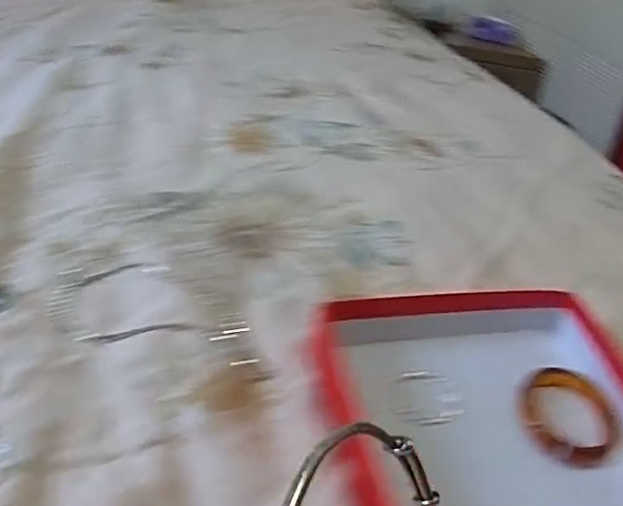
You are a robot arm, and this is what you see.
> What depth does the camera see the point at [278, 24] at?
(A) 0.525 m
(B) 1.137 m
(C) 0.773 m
B
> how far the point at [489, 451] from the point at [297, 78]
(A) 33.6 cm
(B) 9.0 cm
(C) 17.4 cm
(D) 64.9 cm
D
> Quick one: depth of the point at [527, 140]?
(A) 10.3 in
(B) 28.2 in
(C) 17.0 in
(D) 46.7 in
B
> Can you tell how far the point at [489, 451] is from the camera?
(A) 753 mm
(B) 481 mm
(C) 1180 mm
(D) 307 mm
D
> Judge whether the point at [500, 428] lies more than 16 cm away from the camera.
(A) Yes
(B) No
A
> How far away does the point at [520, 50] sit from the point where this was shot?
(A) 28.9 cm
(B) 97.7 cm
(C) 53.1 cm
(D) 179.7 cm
D
